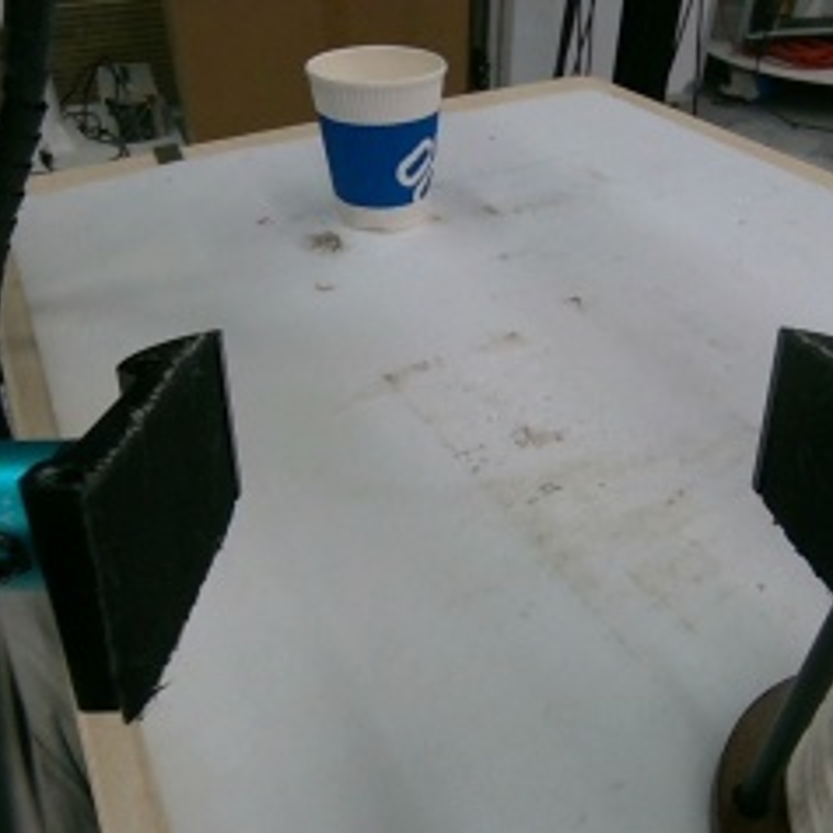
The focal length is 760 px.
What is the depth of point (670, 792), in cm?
20.8
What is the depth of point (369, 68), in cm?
46.1
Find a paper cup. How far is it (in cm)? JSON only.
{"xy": [372, 103], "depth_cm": 41.7}
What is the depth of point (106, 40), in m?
2.144
